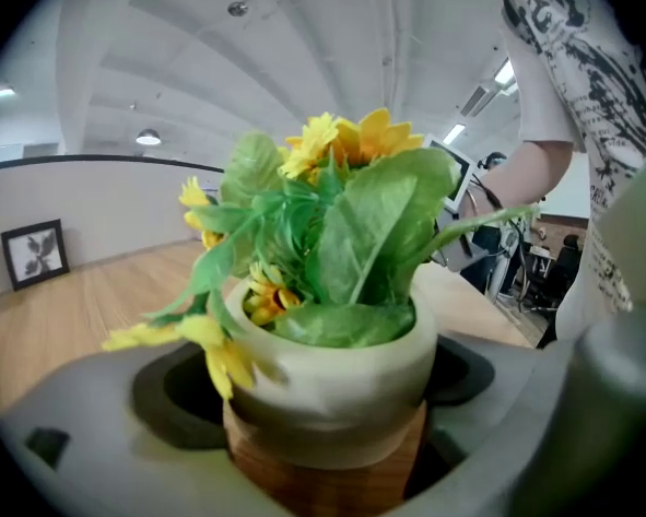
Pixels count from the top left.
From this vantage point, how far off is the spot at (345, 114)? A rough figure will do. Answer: 338 cm.
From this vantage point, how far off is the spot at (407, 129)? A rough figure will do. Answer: 9 cm.
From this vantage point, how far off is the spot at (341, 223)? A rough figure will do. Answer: 8 cm.
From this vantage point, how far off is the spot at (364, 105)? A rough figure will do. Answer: 294 cm.
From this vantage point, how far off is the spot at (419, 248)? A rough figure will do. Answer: 9 cm.
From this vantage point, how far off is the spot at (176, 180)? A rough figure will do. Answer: 36 cm.
